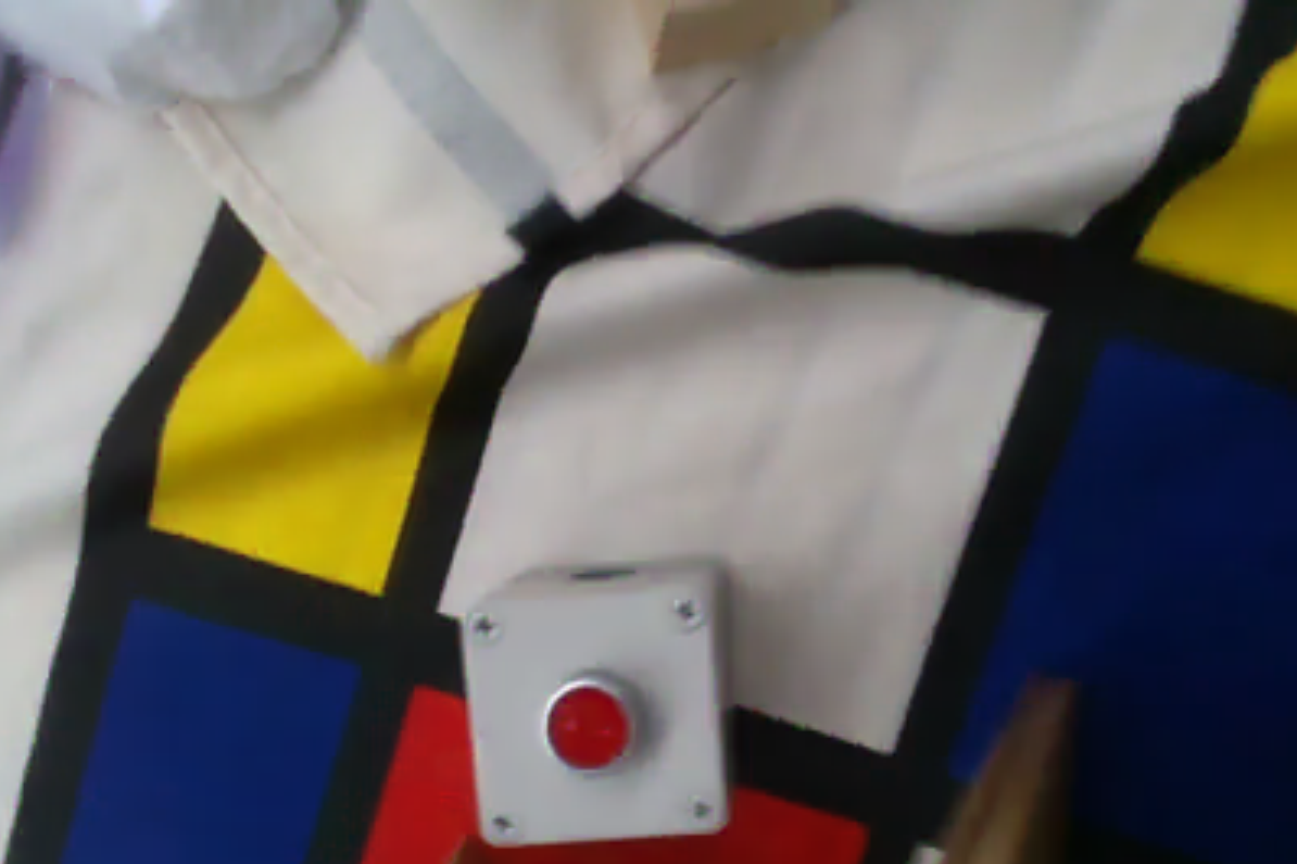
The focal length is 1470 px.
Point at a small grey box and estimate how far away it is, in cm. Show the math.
Position in the image: (617, 630)
Edge pixels: (471, 711), (722, 695)
Size in the image = sqrt((722 - 471)^2 + (711 - 695)^2) = 252 px
Physical size ≈ 6.4 cm
Distance from the camera = focal length * physical size / size in the image = 1470 * 6.4 / 252 = 37.3 cm
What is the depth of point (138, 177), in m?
0.42
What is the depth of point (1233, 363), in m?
0.39
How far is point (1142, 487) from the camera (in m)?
0.39
